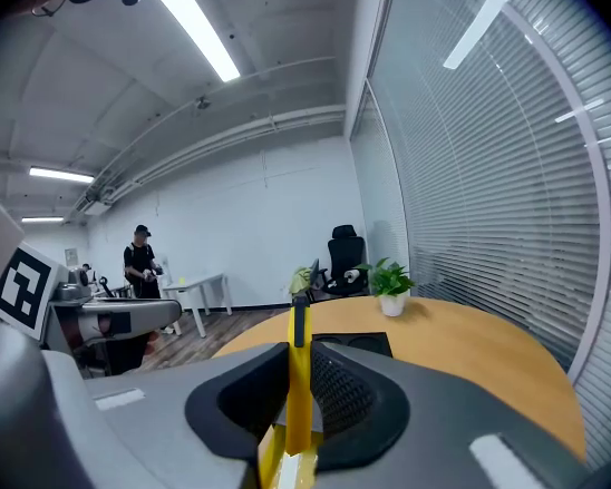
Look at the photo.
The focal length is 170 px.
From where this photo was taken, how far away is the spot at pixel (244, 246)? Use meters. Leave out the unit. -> 2.64
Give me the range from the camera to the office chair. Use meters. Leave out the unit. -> 2.26
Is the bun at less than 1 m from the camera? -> Not in frame.
